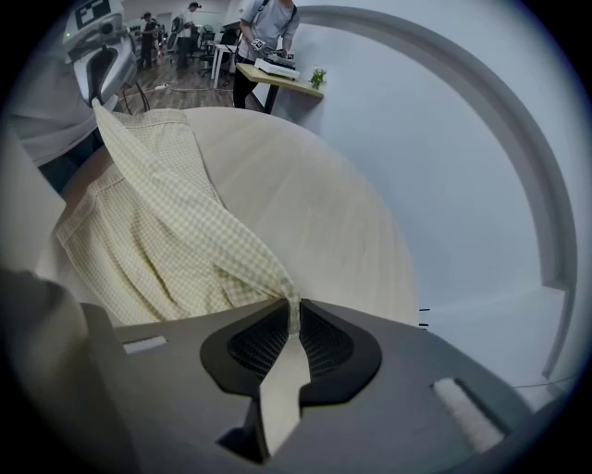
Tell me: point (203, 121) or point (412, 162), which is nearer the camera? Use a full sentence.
Measured from the camera, the closer of point (203, 121) and point (412, 162) is point (203, 121).
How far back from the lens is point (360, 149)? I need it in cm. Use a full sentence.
The distance from the camera to point (360, 149) is 76.9 centimetres.
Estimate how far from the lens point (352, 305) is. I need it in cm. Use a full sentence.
From where the picture was taken, point (352, 305) is about 21.5 centimetres away.
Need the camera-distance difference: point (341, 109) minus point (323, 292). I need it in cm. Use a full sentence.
The offset in depth of point (341, 109) relative to point (323, 292) is 54.3 centimetres.
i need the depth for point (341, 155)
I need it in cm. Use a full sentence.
Looking through the camera, point (341, 155) is about 41.5 centimetres away.
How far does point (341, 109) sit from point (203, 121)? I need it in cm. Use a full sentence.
The distance from point (203, 121) to point (341, 109) is 92.2 centimetres.
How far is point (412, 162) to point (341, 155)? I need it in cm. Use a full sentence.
Point (341, 155) lies at a distance from point (412, 162) of about 47.8 centimetres.
